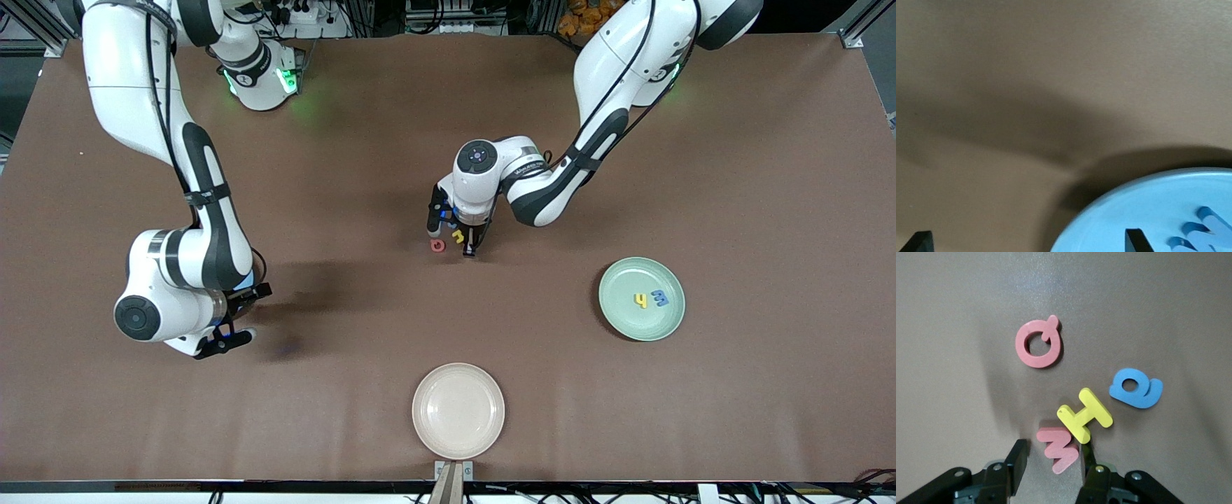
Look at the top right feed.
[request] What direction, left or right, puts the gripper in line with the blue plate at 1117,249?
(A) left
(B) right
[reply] B
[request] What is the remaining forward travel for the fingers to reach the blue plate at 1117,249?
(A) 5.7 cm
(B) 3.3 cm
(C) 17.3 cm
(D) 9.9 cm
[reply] A
